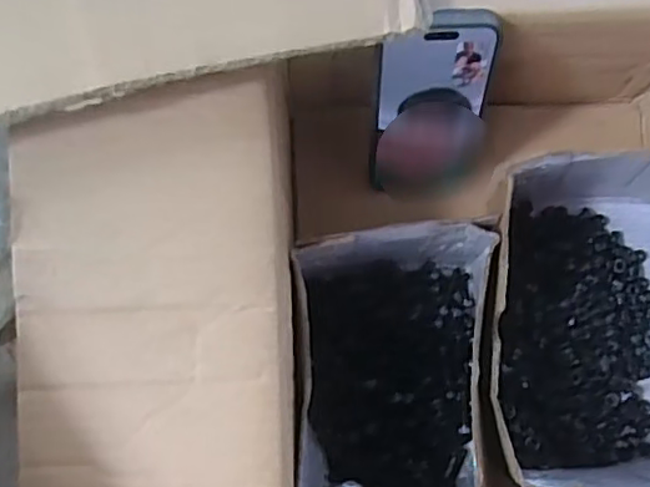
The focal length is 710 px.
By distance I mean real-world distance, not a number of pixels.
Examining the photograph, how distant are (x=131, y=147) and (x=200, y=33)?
0.068 metres

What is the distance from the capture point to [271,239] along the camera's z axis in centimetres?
39.0

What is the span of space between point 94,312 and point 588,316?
0.328 meters

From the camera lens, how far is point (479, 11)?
404 mm

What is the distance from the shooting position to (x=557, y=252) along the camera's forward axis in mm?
489

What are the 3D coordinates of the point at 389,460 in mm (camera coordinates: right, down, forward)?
(46, 151, 481)

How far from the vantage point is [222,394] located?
377 mm

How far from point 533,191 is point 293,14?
228 mm

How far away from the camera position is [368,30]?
1.248ft

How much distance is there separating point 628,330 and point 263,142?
29.2 cm

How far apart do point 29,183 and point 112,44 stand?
0.085 metres

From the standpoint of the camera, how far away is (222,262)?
15.29 inches

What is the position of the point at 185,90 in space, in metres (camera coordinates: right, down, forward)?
(-0.070, -0.078, 0.395)

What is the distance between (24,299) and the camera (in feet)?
1.290

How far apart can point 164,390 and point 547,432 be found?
0.250 meters

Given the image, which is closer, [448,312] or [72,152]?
[72,152]

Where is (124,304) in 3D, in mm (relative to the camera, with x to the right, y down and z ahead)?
(-103, 34, 387)

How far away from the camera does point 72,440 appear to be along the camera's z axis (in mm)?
379

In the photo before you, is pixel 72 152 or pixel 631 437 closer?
pixel 72 152

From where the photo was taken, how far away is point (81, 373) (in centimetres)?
38.2
